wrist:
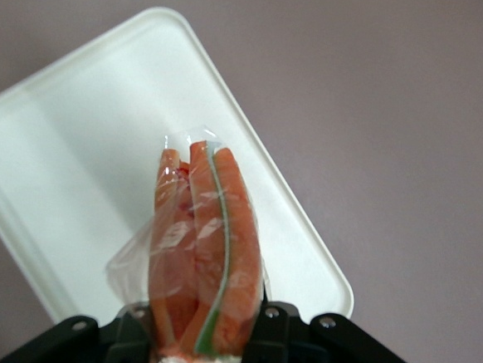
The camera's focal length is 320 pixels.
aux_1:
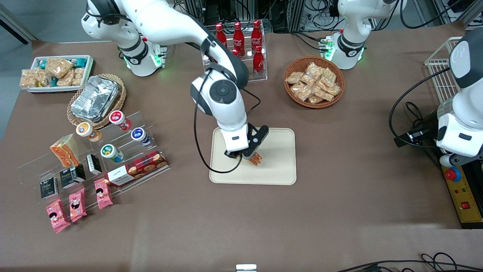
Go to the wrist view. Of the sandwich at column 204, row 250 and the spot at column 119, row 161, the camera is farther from the spot at column 119, row 161.
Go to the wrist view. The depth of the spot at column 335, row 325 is 10.0 centimeters.
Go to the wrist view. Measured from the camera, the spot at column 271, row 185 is 33.8 centimeters away.
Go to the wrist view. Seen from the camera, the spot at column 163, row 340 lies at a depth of 10.3 centimeters.
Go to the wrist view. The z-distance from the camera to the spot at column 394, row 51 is 34.9 centimeters.
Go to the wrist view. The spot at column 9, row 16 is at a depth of 32.1 centimeters.
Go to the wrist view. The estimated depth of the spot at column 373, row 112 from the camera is 34.7 centimeters.
